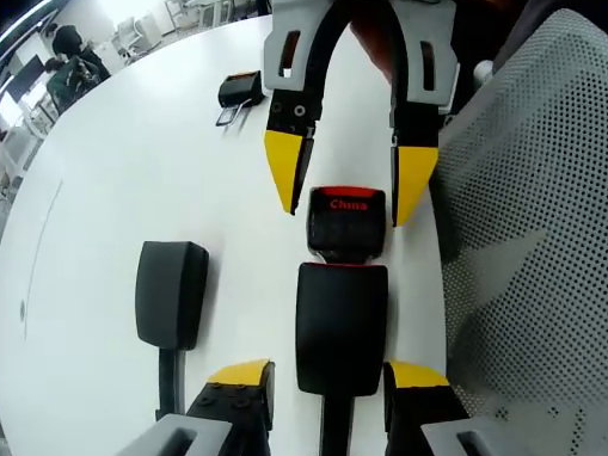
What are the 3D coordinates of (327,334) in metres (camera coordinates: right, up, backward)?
(0.012, -0.057, -0.126)

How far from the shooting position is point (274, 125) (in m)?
0.126

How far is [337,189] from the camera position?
0.158 metres

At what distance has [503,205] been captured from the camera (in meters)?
0.124

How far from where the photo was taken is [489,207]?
0.137 metres

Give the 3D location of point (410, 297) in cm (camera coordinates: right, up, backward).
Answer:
(7.0, -4.6, -15.3)

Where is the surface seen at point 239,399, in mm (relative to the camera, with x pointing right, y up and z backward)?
(-23, -58, -70)

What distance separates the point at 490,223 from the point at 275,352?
16.7 cm

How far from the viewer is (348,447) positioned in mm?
115

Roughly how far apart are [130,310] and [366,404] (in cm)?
20.1

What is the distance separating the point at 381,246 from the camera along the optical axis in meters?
0.148

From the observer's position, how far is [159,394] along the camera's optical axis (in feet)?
0.452

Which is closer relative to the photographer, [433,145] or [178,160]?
[433,145]

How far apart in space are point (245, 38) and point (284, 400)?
51.3 cm

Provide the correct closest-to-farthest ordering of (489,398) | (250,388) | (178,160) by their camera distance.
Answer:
(250,388), (489,398), (178,160)

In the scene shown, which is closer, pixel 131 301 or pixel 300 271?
pixel 300 271

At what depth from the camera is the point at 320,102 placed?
12.4cm

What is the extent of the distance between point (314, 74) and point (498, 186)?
134mm

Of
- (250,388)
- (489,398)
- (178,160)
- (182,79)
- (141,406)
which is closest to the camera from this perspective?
(250,388)

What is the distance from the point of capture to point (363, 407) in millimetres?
128

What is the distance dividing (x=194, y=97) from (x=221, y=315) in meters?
0.281

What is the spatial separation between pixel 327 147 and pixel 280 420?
216mm

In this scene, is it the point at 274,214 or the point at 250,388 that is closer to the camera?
the point at 250,388
